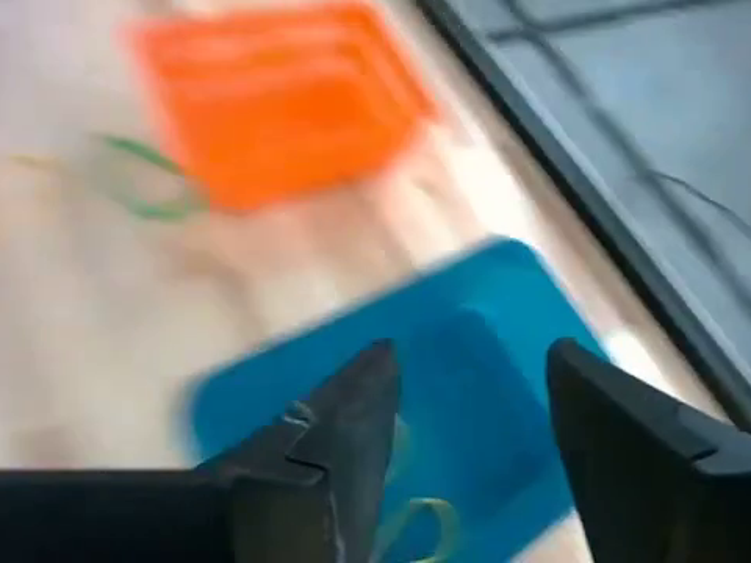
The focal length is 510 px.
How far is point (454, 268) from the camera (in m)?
0.265
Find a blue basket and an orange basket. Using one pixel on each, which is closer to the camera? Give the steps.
Blue basket: at (474, 319), depth ≈ 31.7 cm
Orange basket: at (290, 100), depth ≈ 36.2 cm
Comparison: 31.7 < 36.2
Closer to the camera: blue basket
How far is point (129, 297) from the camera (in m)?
0.276
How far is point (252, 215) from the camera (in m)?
0.316
